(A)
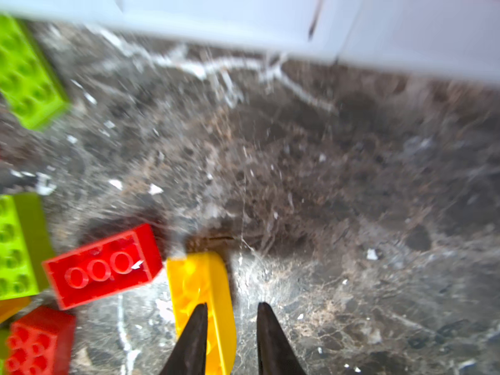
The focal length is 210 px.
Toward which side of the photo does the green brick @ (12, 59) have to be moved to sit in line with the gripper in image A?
Right
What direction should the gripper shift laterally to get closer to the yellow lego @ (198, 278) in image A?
Left
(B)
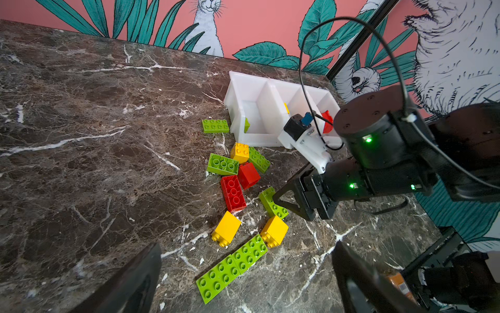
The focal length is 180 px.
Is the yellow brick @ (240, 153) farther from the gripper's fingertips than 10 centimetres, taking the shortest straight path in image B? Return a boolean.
True
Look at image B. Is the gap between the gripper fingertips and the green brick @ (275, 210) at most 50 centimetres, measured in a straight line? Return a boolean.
True
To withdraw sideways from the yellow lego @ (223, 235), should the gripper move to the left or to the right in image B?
Right
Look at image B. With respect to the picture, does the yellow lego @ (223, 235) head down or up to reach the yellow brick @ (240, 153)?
Up
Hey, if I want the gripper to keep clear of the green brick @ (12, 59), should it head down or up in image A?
Down
